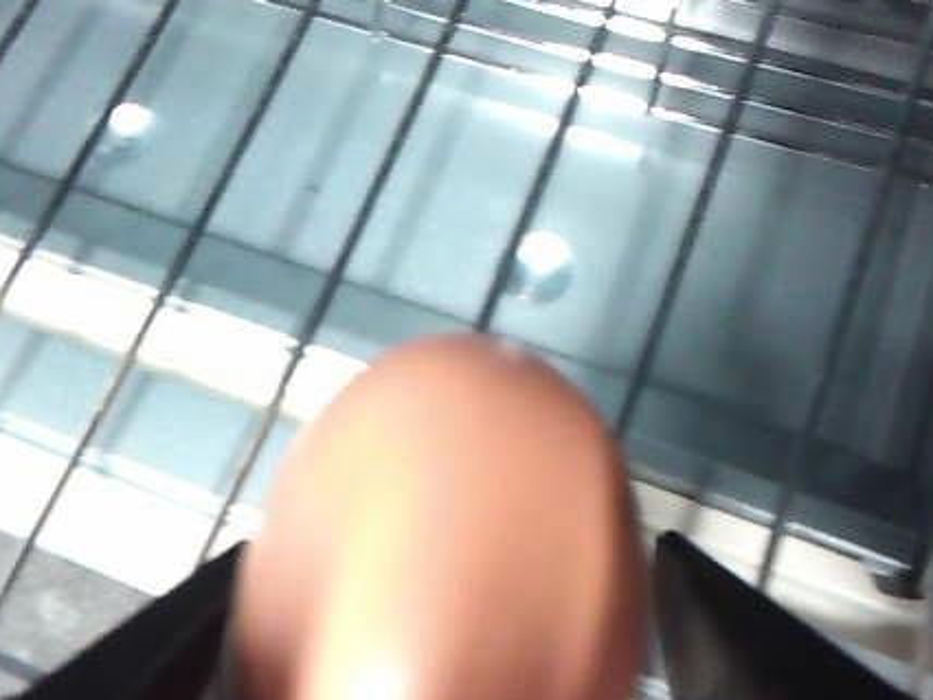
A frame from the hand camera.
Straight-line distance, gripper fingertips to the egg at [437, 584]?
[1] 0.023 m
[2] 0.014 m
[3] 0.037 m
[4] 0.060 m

[3]

